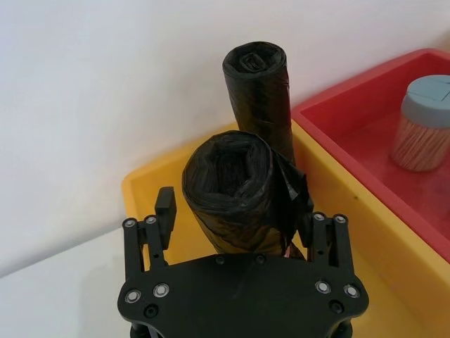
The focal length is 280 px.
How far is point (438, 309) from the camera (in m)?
0.167
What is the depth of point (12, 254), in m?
0.313
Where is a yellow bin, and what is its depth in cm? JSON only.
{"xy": [405, 277], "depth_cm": 18.5}
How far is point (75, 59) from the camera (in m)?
0.201
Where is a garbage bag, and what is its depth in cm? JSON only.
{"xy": [255, 70], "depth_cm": 17.8}
